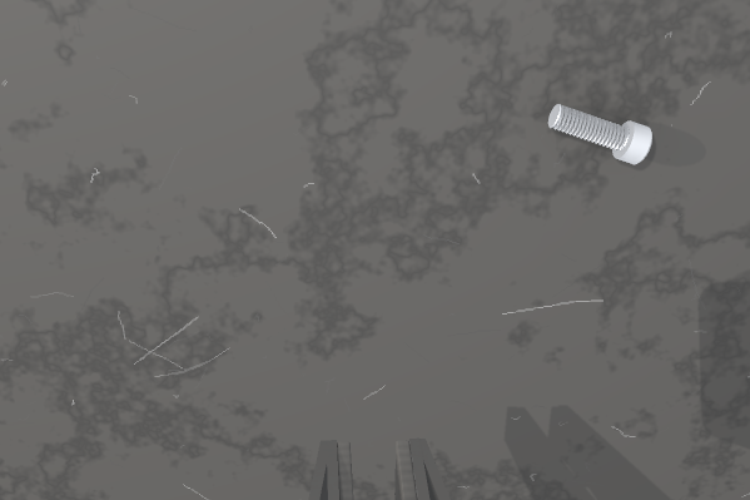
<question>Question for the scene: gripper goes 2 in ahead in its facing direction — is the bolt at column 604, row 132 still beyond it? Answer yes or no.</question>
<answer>yes</answer>
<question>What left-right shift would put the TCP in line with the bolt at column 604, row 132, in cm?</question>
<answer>right 5.8 cm</answer>
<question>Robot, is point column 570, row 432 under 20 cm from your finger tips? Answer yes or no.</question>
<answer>yes</answer>
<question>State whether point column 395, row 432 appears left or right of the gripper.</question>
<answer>right</answer>
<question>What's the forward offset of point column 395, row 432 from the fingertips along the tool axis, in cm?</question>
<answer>10.1 cm</answer>
